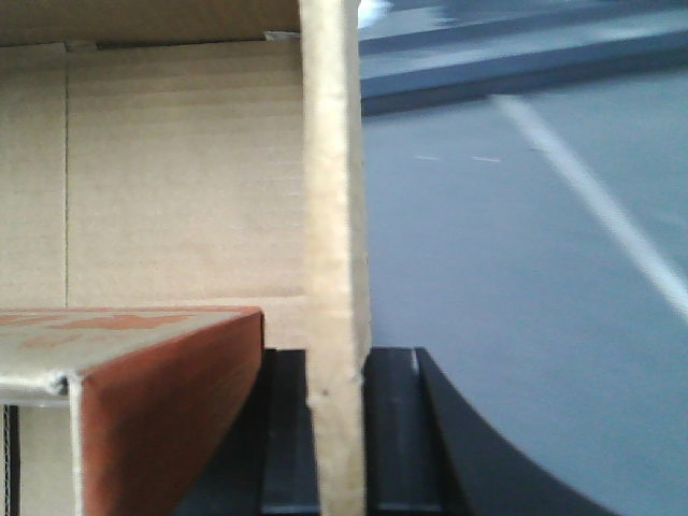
Find the distance between point [148, 477] and the camera. I need it in inches.
4.9 in.
Could you tell me how far apart point [564, 434] and point [214, 168] really are? I need it in inches.
17.0 in.
Find the depth of point [65, 210]. I need it in inches.
11.0 in.
What's the length of the vector from point [65, 210] to point [12, 470]? I need it in inches.
5.1 in.
Point [564, 434] vs point [149, 357]: how much deeper into the scene is the first? I need it in inches.
15.4 in.
Straight-line distance, point [149, 357] to point [124, 478]? I need it in inches.
1.0 in.
